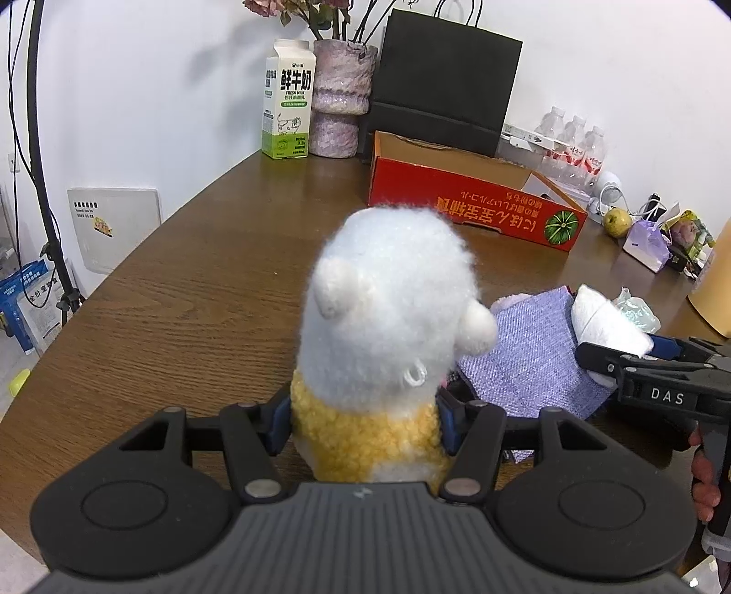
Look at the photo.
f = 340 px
Q: Looking at this photo, what's the depth of the surface at column 378, row 469 in metres? Return JSON.
A: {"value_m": 0.102}
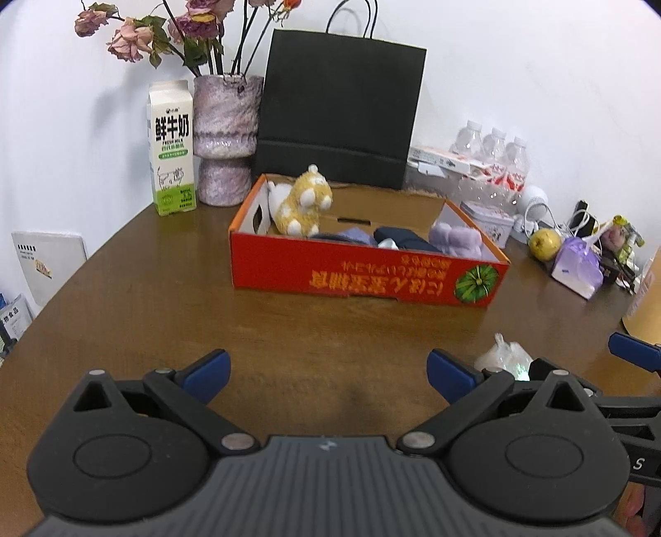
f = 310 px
Q: Looking at this photo, what's the depth of the surface at column 555, row 376 in metres? Return JSON.
A: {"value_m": 0.078}
